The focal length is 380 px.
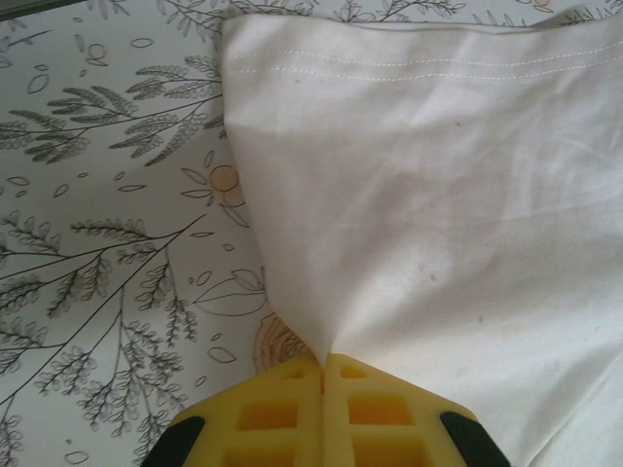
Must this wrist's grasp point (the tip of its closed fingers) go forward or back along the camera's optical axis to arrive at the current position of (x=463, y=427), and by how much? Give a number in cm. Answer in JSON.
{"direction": "back", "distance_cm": 3.4}

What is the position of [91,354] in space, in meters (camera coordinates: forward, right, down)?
(0.131, -0.078, 0.042)

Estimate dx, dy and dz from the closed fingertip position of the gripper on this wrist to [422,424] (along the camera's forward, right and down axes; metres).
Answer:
(-0.033, 0.016, -0.004)

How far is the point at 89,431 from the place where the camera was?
0.128m

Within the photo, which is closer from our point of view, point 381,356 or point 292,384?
point 292,384

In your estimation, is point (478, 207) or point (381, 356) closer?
point (381, 356)

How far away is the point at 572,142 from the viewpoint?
170 mm

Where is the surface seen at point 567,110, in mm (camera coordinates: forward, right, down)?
(172, 116, -57)

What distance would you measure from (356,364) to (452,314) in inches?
2.92

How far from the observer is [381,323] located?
0.456 feet

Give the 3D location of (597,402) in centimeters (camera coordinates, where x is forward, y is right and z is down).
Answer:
(15.8, 11.9, 7.1)

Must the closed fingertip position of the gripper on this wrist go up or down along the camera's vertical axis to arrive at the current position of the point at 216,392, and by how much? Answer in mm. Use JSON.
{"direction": "down", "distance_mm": 23}

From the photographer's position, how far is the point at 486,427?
0.489 feet

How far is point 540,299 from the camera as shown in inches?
6.06

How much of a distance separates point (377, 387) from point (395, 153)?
0.103 metres

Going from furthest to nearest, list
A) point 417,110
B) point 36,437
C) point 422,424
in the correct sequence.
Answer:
point 417,110, point 36,437, point 422,424

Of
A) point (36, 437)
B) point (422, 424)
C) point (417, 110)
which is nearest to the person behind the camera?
point (422, 424)

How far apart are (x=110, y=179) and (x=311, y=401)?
4.45 inches

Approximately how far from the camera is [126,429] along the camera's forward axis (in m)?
0.130

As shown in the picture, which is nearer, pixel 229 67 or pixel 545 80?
pixel 229 67

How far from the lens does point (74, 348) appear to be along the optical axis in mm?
130

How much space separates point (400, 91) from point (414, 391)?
12.4 centimetres

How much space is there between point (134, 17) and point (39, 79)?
42 millimetres

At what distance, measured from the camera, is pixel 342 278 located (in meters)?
0.138

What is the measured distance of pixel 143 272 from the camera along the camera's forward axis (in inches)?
5.36

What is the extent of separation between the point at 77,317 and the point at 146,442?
0.050m

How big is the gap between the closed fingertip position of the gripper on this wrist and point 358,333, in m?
0.045
